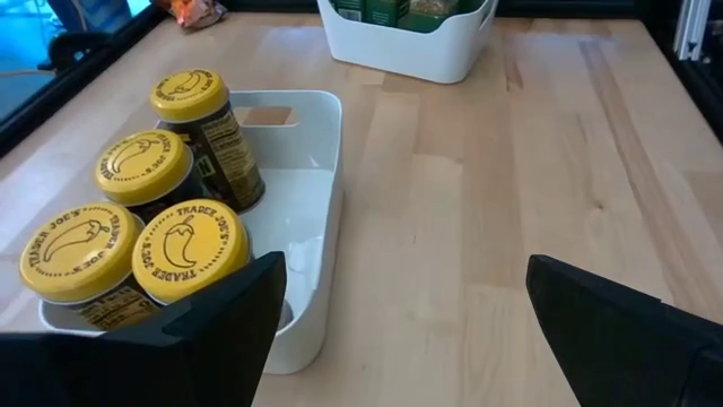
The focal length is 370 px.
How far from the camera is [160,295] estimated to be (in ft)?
0.48

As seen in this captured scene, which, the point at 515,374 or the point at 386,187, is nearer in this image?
the point at 515,374

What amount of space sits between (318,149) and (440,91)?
177 mm

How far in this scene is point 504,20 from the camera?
517 millimetres

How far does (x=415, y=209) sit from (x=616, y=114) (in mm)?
247

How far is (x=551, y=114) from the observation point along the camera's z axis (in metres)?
0.38

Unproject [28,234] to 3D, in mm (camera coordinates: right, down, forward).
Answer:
(-292, 24, 315)

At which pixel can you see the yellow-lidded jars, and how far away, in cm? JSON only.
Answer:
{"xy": [137, 231], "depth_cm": 17.1}

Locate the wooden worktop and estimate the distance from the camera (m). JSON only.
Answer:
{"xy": [508, 215], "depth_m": 0.299}

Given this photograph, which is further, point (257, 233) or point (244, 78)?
point (244, 78)

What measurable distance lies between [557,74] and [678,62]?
142 millimetres

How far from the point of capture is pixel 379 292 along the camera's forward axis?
10.36 inches

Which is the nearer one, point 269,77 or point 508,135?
point 508,135

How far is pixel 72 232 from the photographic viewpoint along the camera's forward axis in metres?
0.17

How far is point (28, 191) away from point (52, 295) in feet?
0.92

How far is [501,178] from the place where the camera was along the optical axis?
326mm

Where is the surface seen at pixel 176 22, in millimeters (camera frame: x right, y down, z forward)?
(-301, -296, 579)

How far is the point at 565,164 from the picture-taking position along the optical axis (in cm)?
33.2

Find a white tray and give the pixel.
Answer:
[319, 242]

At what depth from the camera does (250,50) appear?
19.85 inches
